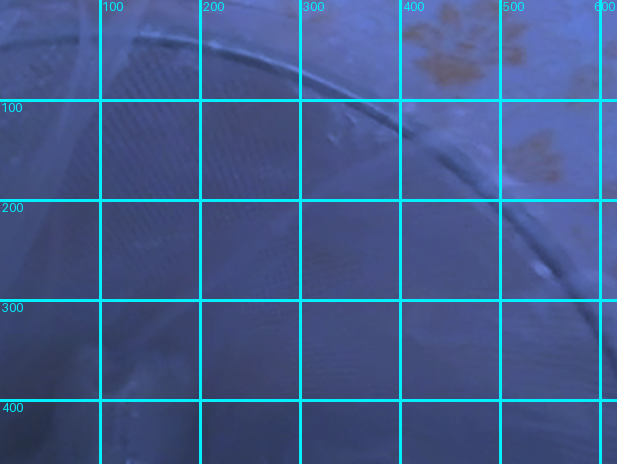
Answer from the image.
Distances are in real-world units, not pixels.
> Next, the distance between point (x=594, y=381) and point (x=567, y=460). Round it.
~3 cm
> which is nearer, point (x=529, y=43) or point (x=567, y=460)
It looks like point (x=567, y=460) is nearer.
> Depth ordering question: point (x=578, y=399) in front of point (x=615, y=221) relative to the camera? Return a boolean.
True
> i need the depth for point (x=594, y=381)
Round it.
Roughly 27 cm.
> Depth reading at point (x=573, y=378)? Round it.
Maybe 27 cm.
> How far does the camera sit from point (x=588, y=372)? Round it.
Maybe 27 cm.
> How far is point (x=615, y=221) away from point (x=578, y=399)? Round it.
approx 24 cm
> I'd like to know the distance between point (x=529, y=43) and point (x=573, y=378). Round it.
Straight line: 15 cm.
